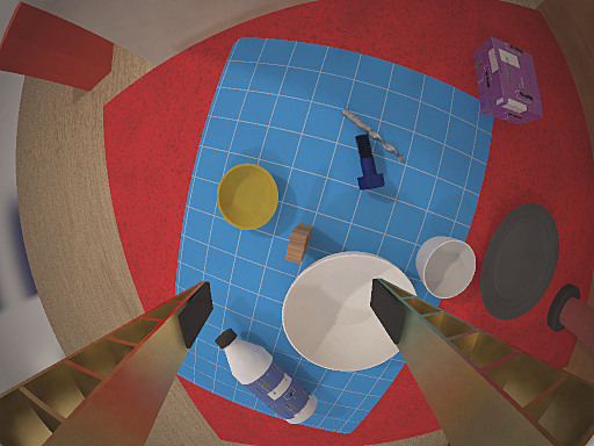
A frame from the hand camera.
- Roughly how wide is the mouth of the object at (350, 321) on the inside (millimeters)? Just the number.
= 141
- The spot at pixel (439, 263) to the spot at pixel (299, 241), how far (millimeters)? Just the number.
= 176
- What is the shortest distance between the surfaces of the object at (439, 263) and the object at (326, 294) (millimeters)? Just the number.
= 16
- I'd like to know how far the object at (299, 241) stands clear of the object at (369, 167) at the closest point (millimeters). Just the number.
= 67
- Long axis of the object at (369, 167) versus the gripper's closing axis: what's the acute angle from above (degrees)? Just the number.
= 79
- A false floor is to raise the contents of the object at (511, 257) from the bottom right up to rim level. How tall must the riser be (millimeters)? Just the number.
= 11
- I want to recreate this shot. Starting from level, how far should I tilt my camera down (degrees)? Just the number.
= 77
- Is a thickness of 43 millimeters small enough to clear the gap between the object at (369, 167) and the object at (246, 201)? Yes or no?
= yes
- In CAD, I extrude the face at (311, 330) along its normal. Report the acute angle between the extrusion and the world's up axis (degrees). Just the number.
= 51
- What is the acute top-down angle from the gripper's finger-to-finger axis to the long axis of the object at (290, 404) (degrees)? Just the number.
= 51
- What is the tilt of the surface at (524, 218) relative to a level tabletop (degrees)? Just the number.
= 23
